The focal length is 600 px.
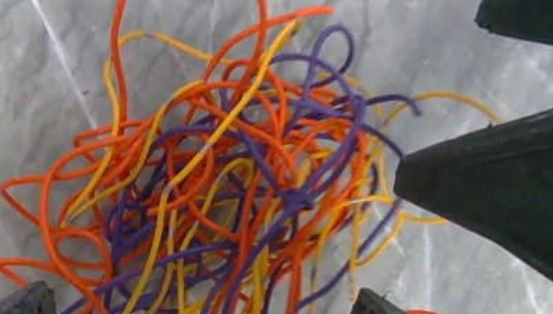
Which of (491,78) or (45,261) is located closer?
(45,261)

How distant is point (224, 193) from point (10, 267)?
69 millimetres

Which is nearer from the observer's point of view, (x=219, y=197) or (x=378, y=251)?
(x=219, y=197)

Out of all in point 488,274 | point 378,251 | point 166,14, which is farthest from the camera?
point 488,274

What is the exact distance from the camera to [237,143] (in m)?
0.181

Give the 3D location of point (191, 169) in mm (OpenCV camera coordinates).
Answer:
(-25, 4, 174)

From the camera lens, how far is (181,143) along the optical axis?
18.6 cm

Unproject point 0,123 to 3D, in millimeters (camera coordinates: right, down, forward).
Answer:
(-82, -10, 174)

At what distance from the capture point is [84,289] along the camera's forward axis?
0.565 ft

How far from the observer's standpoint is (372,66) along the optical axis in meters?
0.227

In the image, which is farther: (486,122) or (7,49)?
(486,122)

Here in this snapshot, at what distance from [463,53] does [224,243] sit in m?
0.127

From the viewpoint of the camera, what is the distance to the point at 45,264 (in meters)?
0.175

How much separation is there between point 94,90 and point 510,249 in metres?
0.126

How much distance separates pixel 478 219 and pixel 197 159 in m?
0.077

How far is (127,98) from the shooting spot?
7.47 inches

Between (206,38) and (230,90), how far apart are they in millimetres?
22

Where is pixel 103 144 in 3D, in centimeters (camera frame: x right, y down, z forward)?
(-5.3, -0.4, 18.2)

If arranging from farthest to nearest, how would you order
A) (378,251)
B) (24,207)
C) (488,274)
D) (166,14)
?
1. (488,274)
2. (378,251)
3. (166,14)
4. (24,207)

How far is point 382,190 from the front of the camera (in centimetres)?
22.7

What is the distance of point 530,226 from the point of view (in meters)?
0.141

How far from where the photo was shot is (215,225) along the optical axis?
18.0cm

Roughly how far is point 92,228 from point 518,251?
0.120 m
